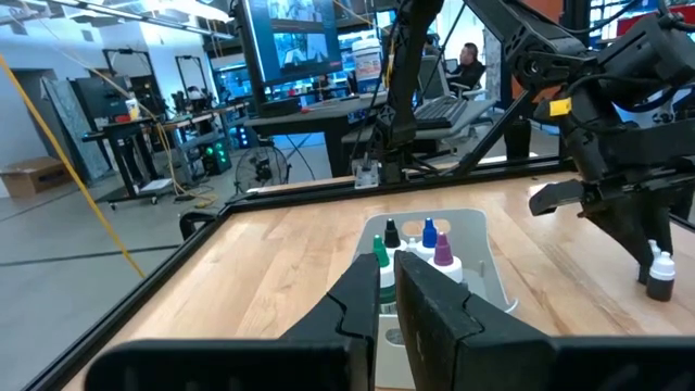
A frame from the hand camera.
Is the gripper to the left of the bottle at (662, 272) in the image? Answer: yes
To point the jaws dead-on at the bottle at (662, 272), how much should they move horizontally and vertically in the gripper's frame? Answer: right: 11.5 inches, down: 5.0 inches
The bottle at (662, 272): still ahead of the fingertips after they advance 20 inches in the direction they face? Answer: no
